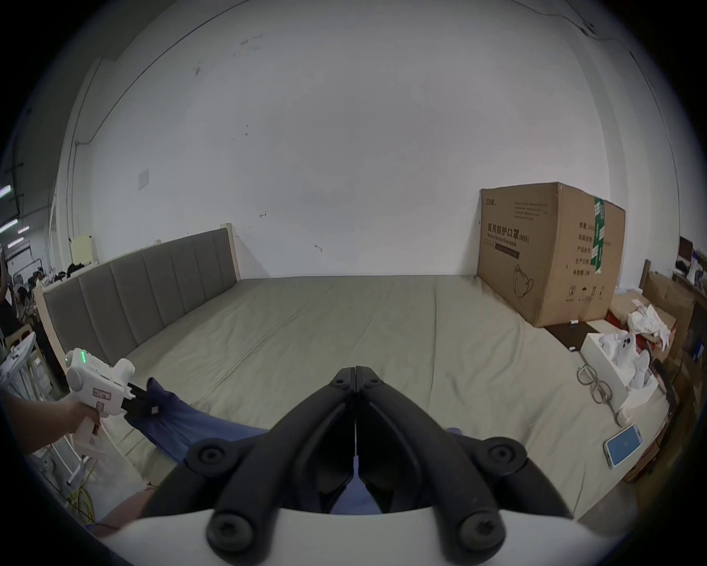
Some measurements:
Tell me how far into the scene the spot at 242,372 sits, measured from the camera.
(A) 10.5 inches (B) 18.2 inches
(B)
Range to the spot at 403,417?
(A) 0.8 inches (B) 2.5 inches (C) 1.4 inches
(B)
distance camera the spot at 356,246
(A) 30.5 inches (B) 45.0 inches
(B)
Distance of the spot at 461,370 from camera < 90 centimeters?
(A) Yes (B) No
(A)
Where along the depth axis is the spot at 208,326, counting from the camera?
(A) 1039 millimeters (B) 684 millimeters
(B)
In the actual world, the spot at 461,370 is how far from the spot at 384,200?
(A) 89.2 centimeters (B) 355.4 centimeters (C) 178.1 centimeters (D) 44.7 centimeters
(A)
